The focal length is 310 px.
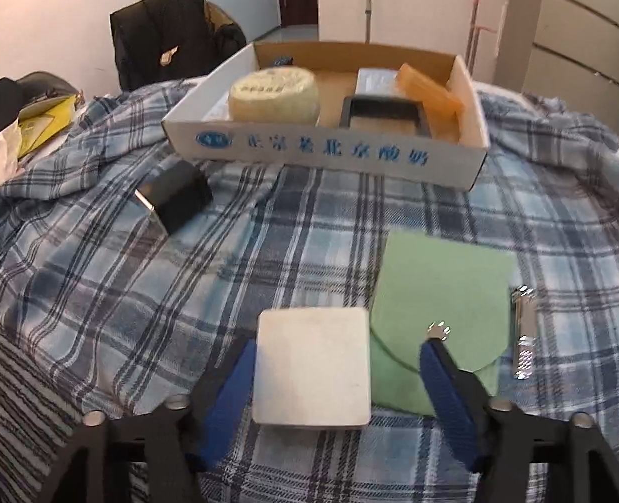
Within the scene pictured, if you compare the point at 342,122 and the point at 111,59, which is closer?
the point at 342,122

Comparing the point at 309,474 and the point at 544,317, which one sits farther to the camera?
the point at 544,317

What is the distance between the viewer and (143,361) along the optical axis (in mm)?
134

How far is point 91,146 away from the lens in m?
0.246

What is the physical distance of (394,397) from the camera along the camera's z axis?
11.7cm

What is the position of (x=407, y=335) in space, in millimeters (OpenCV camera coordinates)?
(44, 38, 130)

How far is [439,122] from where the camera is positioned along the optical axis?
0.771 ft

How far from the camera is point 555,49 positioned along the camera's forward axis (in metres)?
0.657

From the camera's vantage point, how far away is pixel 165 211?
6.73 inches

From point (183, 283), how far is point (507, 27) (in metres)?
1.629

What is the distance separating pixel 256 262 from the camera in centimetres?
16.8

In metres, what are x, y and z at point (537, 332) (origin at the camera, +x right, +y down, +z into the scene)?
(0.120, 0.043, 0.125)

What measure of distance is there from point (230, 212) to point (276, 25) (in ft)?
14.390

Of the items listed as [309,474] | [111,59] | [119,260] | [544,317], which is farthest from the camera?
[111,59]

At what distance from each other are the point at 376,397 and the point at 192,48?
1464 mm

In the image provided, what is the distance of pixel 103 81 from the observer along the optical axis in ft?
4.446

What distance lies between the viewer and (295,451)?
0.108 m

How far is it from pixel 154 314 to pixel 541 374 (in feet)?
0.675

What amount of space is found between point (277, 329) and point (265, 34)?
4.146m

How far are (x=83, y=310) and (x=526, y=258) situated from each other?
282 mm

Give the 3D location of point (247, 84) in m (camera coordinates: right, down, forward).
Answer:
(-0.050, -0.128, 0.208)

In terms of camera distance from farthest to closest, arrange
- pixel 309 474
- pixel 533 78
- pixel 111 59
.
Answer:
pixel 111 59 > pixel 533 78 > pixel 309 474

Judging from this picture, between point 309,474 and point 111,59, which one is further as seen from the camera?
point 111,59
